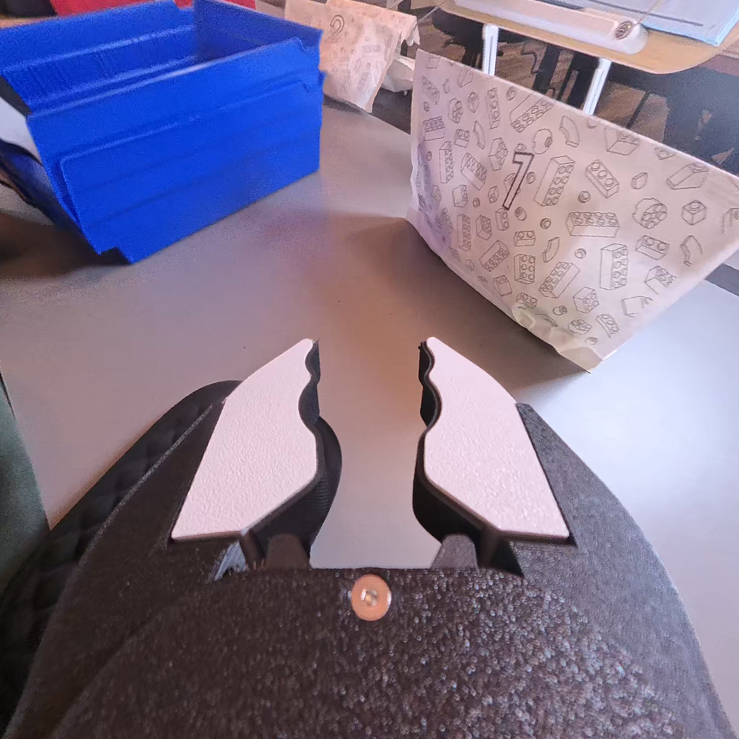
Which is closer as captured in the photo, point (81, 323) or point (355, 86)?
point (81, 323)

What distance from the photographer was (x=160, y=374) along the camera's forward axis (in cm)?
25.8

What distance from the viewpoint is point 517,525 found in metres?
0.064

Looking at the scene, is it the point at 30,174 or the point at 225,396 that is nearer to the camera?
the point at 225,396

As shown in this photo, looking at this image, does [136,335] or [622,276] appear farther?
[136,335]

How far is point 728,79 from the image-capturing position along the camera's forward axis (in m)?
1.123

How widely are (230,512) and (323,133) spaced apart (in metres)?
0.592

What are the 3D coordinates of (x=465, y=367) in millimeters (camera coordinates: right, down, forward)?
(31, -1, 109)

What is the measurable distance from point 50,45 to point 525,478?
574 millimetres

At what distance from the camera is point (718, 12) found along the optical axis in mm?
242

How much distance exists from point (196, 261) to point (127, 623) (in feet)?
1.129

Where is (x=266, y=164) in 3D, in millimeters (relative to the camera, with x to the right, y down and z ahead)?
(-115, -230, 369)

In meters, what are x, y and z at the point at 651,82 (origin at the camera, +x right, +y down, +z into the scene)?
(1.082, -1.106, 1.249)

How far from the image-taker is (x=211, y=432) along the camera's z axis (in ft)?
0.275

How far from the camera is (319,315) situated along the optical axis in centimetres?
29.8

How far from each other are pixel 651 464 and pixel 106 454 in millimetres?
372

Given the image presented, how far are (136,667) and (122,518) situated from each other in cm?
2.9

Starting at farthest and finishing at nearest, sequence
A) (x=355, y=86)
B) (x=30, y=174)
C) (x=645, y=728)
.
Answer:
(x=355, y=86) → (x=30, y=174) → (x=645, y=728)

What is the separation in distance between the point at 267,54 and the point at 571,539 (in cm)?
41.2

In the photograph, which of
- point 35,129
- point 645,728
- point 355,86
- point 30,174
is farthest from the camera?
point 355,86

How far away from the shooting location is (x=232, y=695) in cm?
4.2

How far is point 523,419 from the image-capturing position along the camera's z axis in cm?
8.8

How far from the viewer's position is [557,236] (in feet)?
0.768
